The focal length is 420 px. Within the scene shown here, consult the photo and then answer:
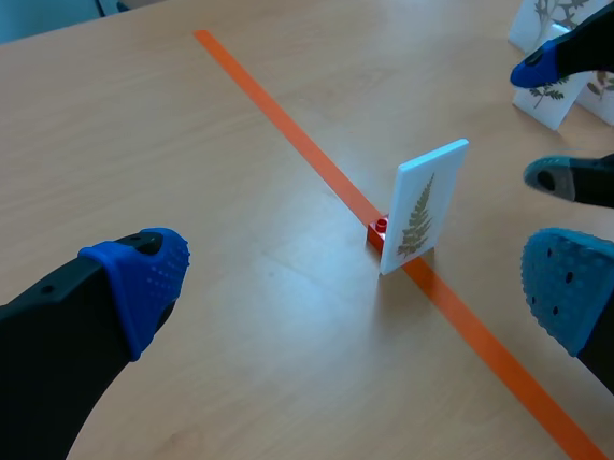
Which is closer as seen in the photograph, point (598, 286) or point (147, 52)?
point (598, 286)

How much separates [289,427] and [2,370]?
0.231 meters

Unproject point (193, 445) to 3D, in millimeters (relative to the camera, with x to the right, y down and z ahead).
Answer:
(-71, 134, 264)

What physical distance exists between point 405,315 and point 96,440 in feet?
0.722

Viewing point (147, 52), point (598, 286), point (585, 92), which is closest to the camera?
point (598, 286)

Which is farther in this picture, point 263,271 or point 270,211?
point 270,211

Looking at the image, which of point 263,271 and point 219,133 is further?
point 219,133

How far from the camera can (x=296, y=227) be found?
0.356m

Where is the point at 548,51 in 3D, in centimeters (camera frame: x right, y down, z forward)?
(19.6, -14.5, 33.1)

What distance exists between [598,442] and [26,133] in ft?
1.762

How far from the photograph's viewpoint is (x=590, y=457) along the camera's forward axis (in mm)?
257

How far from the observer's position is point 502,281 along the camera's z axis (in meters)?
0.328

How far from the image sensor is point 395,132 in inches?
16.61

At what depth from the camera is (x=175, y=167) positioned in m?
0.393

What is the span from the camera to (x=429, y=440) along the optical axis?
0.264m

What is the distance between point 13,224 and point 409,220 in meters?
0.322

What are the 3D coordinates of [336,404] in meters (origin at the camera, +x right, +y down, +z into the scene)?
(0.019, 0.115, 0.277)

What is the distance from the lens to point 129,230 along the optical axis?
354 mm

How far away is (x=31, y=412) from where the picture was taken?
7.1cm

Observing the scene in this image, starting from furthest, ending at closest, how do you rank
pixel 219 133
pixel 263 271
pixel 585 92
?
pixel 585 92 > pixel 219 133 > pixel 263 271

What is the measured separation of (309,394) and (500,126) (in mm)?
333

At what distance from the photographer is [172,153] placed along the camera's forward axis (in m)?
0.403

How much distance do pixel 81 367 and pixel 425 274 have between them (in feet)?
0.930
